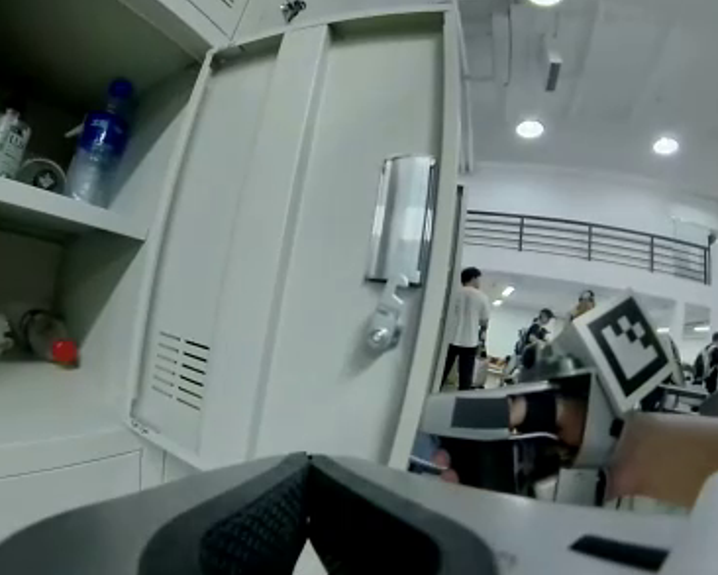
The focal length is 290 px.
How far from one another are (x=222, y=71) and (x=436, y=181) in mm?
262

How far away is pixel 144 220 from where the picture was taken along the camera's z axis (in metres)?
0.282

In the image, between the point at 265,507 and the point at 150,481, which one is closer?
the point at 265,507

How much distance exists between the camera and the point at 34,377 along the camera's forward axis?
22.5cm

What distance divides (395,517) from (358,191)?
0.640ft

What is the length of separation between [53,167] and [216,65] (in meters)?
0.263

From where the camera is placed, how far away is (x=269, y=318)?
206 mm

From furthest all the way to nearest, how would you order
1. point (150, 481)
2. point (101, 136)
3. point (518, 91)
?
point (518, 91), point (101, 136), point (150, 481)

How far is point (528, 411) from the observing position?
6.83 inches

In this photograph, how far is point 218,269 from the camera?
226mm

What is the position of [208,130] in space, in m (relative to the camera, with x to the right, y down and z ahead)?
(-0.143, -0.160, 0.254)

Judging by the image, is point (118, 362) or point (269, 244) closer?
point (269, 244)

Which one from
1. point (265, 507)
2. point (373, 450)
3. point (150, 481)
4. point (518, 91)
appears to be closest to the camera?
point (265, 507)

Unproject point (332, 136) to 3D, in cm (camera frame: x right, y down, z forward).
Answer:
(-1.8, -11.9, 22.1)

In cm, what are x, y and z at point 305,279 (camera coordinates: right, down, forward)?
(-3.8, -0.6, 20.9)

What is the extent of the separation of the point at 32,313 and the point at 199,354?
40.8cm

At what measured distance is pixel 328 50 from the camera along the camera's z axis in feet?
0.767

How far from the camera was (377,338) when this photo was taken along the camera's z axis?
19.1 centimetres

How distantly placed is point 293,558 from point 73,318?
47.9 cm

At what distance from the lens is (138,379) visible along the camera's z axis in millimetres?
229

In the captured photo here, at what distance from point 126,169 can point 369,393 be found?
1.380 feet

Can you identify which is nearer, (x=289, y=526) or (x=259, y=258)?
(x=289, y=526)

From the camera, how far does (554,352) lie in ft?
0.670
